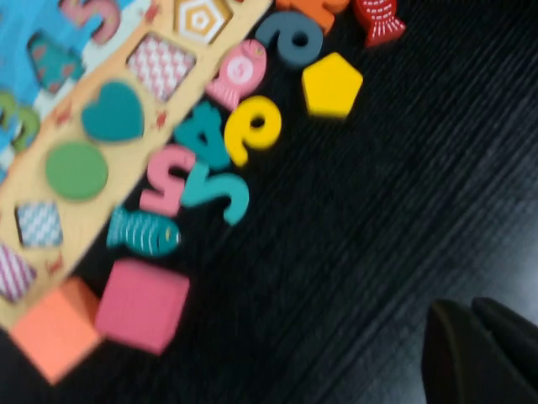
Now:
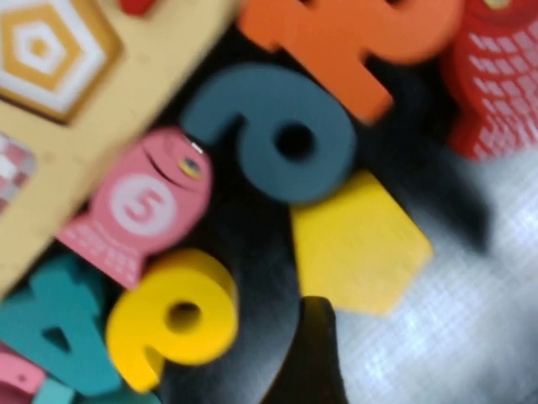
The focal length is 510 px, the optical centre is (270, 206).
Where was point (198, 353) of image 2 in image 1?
[265, 141]
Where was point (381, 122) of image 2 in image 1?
[336, 34]
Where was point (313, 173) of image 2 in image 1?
[309, 51]
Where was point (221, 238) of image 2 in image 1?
[273, 91]
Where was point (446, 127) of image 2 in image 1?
[363, 33]
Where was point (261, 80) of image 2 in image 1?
[285, 16]
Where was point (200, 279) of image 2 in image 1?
[265, 103]
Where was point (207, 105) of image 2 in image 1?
[265, 28]
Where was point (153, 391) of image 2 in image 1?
[244, 171]
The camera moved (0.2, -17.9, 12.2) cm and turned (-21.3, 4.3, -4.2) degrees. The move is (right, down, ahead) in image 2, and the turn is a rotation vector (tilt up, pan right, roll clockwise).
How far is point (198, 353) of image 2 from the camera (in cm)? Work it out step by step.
In image 1: (265, 141)
Lens distortion: small
Corrected for the turn = (265, 141) rotated by (21.3, -4.3, 4.2) degrees = (236, -74)
Shift in y = -74 - 353 = -427 px
Pixels from centre = -74 - 206 = -280 px
Depth = (focal length × move down - pixels from centre × move ahead) / shift = (510 × (-17.9) - (-280) × 12.2) / (-427) = (-9129 - (-3416)) / (-427) = -5713 / (-427) = 13.4 cm
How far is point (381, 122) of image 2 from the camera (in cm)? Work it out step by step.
In image 1: (336, 34)
Lens distortion: small
Corrected for the turn = (336, 34) rotated by (21.3, -4.3, 4.2) degrees = (331, -212)
Shift in y = -212 - 122 = -334 px
Pixels from centre = -212 - 206 = -418 px
Depth = (focal length × move down - pixels from centre × move ahead) / shift = (510 × (-17.9) - (-418) × 12.2) / (-334) = (-9129 - (-5099.6)) / (-334) = -4029.4 / (-334) = 12.1 cm
